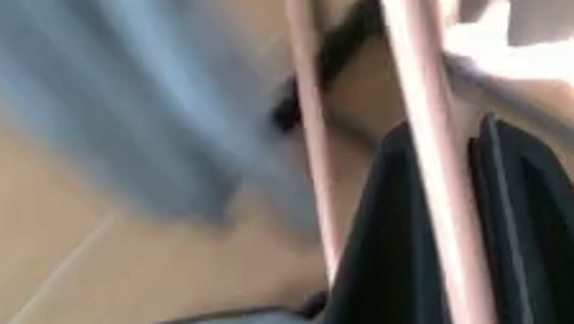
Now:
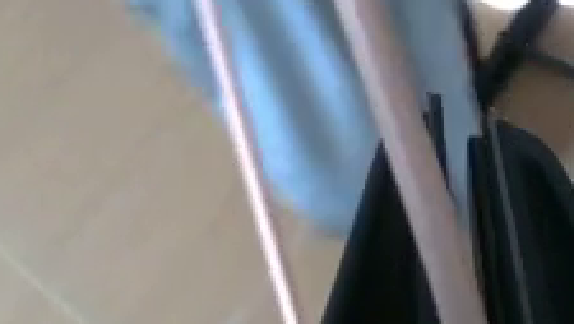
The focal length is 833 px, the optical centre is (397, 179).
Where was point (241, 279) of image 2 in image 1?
[79, 219]
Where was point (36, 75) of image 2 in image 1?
out of view
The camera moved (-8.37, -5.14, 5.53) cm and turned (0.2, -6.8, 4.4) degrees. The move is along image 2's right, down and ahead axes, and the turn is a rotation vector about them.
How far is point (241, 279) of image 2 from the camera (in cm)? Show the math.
Same point in image 1: (79, 219)
Lens distortion: small
Without the rotation = (79, 219) rotated by (-0.2, 6.8, -4.4) degrees = (192, 240)
Shift in x = 192 - 241 = -49 px
Pixels from centre = 192 - 397 = -205 px
Depth = (focal length * move right - pixels from centre * move ahead) / shift = (833 * (-8.37) - (-205) * 5.53) / (-49) = (-6972.21 - (-1133.65)) / (-49) = -5838.56 / (-49) = 119.2 cm
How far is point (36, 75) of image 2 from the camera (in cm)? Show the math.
Same point in image 1: out of view, so can't triangulate
Depth: about 139.2 cm
